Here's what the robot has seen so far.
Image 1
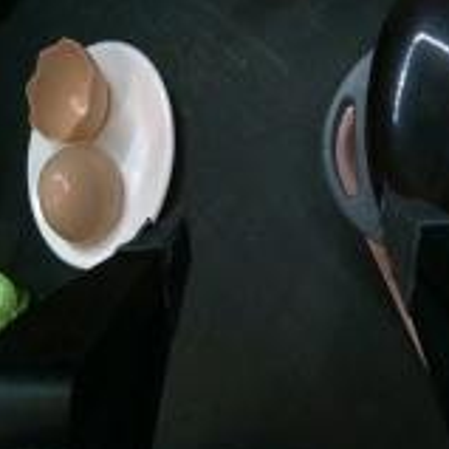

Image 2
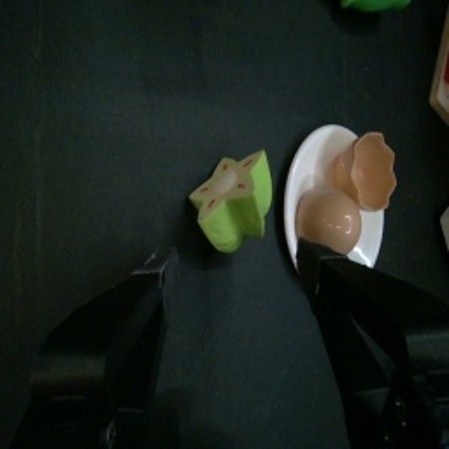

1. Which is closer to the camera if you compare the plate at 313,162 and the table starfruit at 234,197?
the table starfruit
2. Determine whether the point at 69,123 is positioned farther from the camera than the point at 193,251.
nope
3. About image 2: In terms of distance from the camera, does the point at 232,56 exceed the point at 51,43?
yep
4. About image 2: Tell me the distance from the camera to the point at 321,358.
20.5 centimetres
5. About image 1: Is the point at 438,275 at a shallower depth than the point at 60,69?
yep
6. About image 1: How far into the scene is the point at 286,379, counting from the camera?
21.1 centimetres
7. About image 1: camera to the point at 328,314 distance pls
20.5 centimetres
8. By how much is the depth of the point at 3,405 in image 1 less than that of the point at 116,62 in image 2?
7.6 centimetres
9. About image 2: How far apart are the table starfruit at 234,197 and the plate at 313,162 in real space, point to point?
8.7 centimetres
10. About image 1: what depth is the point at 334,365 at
20.3 centimetres
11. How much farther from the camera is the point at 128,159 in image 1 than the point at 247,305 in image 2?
6.9 centimetres
